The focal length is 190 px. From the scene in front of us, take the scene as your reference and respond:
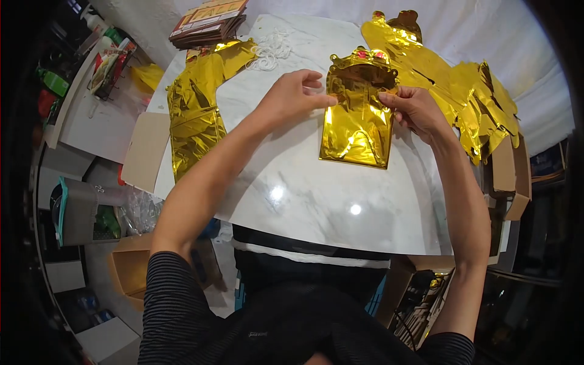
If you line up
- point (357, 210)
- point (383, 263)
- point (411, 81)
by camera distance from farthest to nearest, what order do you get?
point (383, 263)
point (411, 81)
point (357, 210)

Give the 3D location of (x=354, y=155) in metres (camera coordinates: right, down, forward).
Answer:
(0.106, -0.038, 0.324)

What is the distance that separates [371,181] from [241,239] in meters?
0.36

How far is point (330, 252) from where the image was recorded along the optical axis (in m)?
0.47

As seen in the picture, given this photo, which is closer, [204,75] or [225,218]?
[225,218]

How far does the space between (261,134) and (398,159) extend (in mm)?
268

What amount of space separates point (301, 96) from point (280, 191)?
16.4 cm

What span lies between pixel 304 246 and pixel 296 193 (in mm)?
213

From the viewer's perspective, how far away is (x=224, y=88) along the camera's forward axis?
0.37m

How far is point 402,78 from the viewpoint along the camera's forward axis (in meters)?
0.35

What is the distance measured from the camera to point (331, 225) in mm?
314

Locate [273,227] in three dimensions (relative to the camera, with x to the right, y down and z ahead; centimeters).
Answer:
(-3.8, 9.0, 32.0)

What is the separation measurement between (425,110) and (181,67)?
59.7 centimetres

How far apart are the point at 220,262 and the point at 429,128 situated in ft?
3.46

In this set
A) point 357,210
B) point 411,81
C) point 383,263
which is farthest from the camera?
point 383,263

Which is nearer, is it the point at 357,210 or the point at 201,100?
the point at 357,210

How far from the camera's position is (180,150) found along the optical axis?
34.9cm

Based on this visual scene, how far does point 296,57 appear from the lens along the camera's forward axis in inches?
14.98

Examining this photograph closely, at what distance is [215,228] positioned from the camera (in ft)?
3.03

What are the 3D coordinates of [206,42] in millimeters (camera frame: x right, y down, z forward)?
(-252, -381, 388)

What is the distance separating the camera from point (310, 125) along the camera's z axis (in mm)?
348

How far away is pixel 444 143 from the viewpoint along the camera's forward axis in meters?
0.22
